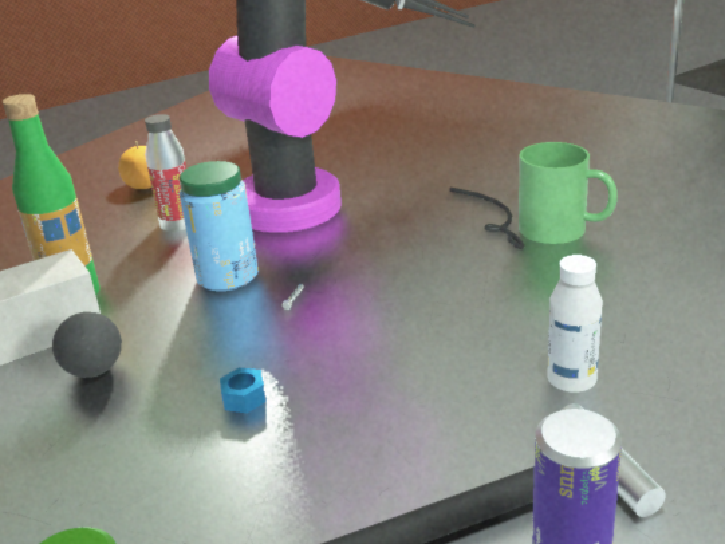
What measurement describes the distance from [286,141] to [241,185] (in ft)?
0.453

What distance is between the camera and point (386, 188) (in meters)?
1.182

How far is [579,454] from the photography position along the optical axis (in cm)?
51.3

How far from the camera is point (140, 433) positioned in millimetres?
773

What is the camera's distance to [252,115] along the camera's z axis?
103.2cm

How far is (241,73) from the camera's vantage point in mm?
1017

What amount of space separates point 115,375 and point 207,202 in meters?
0.200

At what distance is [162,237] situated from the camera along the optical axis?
1.102m

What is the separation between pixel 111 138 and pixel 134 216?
0.321 meters

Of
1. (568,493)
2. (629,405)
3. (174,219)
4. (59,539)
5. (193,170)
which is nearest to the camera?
(59,539)

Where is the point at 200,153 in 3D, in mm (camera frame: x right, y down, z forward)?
(-252, -185, 1344)

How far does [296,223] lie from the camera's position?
3.540ft

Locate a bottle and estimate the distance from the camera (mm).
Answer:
[574,326], 737 mm

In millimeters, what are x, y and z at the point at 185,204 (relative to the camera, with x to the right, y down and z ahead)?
(-189, -73, 926)

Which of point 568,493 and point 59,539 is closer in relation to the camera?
point 59,539

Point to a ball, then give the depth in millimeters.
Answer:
(86, 345), 815 millimeters

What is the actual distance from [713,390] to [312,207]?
52.8 centimetres

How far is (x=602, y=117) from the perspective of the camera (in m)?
1.357

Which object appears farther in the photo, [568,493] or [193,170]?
[193,170]
